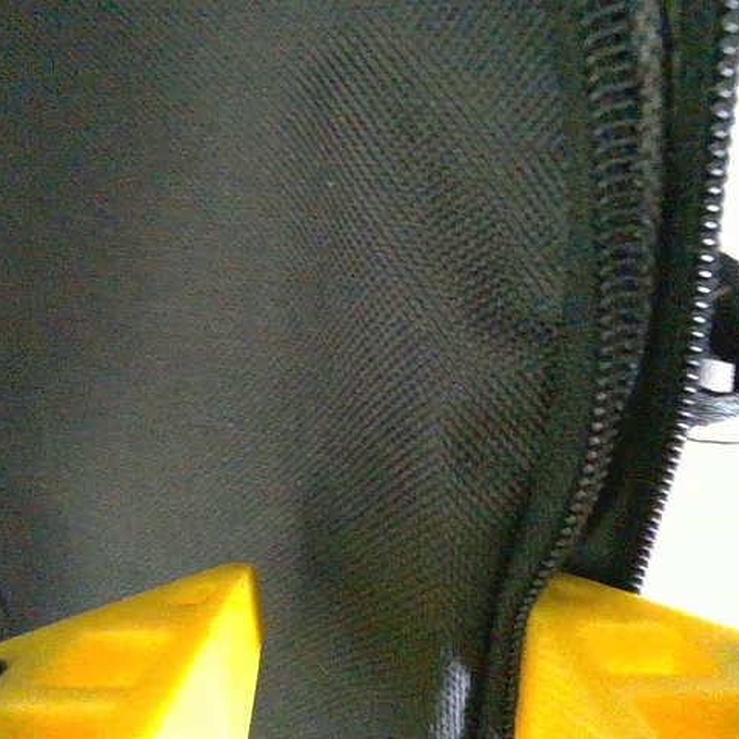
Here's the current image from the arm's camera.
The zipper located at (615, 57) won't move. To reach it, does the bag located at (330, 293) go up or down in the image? Up
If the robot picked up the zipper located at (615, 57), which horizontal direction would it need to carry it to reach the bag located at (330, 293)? Left
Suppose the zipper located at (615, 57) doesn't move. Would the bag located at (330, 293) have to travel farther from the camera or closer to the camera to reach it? Closer
